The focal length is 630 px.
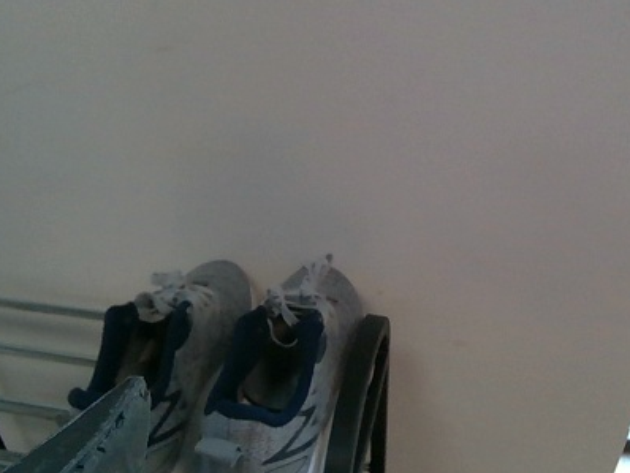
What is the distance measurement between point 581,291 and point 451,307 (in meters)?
0.116

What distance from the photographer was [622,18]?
0.433m

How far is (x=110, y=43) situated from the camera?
53.7 centimetres

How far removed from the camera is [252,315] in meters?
0.460

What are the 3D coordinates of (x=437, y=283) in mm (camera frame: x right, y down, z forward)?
(113, 44, 570)

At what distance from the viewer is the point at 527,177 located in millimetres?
506

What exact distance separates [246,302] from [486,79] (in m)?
0.285

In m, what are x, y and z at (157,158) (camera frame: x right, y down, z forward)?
(-0.140, -0.069, 0.579)

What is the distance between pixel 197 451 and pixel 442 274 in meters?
0.293

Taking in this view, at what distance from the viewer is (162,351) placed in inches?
17.24

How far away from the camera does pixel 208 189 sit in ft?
1.904

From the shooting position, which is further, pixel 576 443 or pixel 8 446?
pixel 8 446

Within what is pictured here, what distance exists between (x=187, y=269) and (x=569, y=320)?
1.201 feet

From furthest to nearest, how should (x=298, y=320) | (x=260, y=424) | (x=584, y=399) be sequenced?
(x=584, y=399) → (x=298, y=320) → (x=260, y=424)

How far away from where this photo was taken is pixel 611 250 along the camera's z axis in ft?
1.705

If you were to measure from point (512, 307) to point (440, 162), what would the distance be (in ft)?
0.513

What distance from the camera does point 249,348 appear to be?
0.448 m

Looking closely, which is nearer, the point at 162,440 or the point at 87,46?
the point at 162,440

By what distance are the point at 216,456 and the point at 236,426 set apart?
0.062ft

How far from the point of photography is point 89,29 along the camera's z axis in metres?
0.535

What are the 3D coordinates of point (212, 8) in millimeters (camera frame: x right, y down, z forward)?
(-79, -177, 502)

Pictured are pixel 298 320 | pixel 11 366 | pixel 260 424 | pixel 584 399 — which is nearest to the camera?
pixel 260 424
